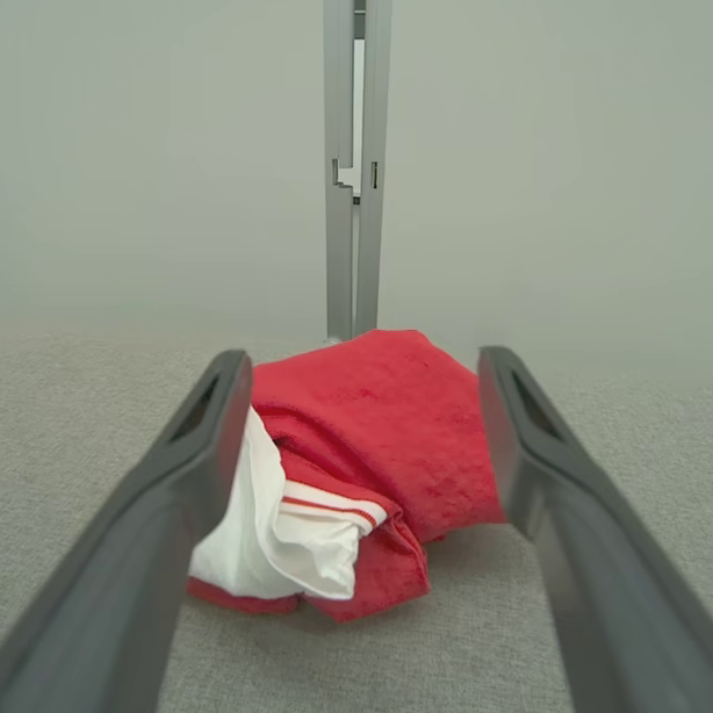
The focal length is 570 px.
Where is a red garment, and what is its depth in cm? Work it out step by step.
Pixel: (367, 404)
Edges: (350, 342), (420, 595)
Size in pixels = √((420 - 350)² + (595 - 342)²) = 263 px
Physical size ≈ 12.0 cm
Depth = focal length · physical size / size in pixels = 570 · 12.0 / 263 = 26.0 cm
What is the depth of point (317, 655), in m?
0.246
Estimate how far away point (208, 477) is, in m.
0.086
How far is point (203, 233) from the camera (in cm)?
86.2
